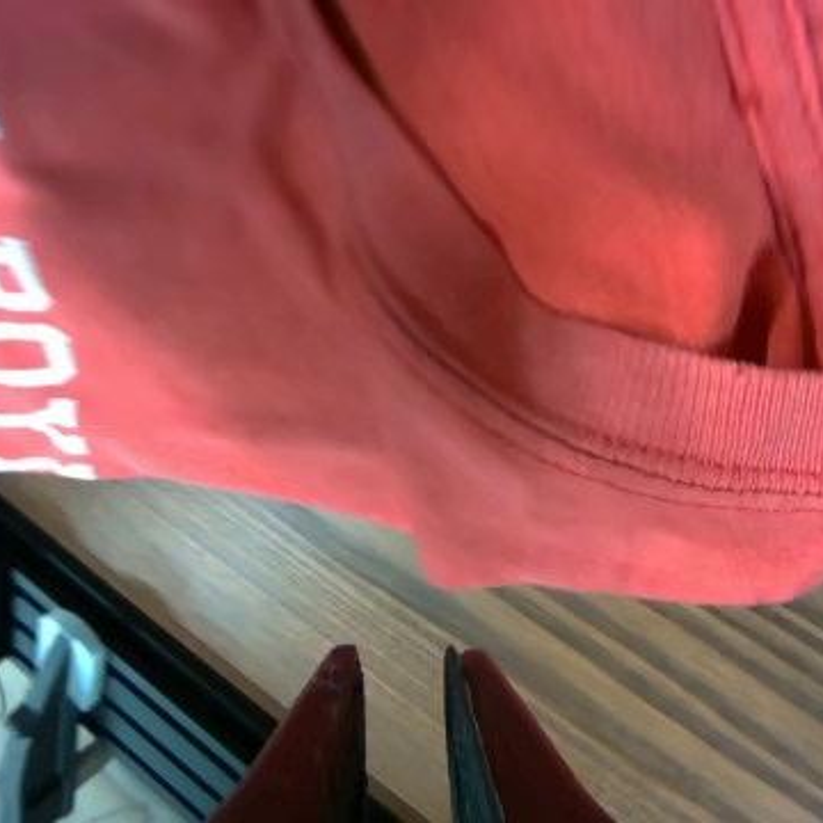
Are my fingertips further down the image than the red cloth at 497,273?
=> Yes
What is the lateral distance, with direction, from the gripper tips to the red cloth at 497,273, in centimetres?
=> Right 1.1 centimetres
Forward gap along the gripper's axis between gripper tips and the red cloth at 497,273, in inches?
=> 1.5 inches
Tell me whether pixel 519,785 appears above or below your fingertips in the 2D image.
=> Below
